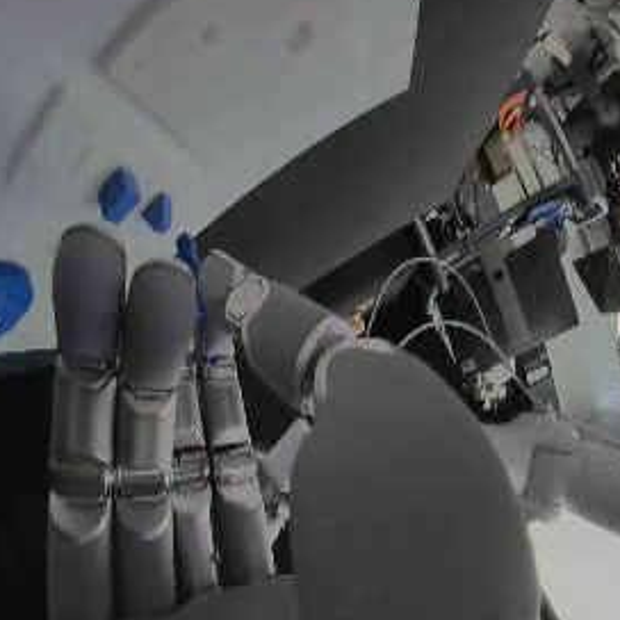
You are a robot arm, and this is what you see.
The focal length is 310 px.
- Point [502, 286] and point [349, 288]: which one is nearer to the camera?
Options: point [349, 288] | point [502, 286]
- point [502, 286]
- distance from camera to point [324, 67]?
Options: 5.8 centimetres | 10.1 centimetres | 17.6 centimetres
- 17.6 centimetres
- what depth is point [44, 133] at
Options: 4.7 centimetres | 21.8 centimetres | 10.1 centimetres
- 10.1 centimetres
